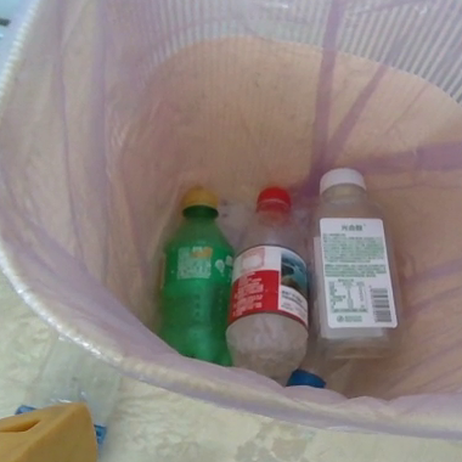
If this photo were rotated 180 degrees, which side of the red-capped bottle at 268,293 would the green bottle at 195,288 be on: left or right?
right
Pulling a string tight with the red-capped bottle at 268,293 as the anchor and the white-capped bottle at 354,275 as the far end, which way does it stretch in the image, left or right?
right
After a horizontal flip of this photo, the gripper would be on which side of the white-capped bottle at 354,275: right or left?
right
